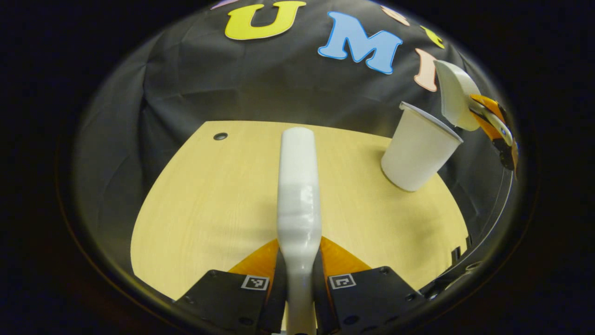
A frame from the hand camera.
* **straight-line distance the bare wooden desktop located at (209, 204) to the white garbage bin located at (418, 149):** 0.574 metres
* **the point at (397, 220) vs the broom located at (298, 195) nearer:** The broom located at (298, 195)
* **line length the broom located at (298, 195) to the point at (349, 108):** 0.628 metres
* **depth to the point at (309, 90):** 0.532 metres
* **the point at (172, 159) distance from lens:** 0.391 metres
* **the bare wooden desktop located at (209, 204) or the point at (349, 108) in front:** The bare wooden desktop located at (209, 204)
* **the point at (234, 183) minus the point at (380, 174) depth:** -0.102 metres
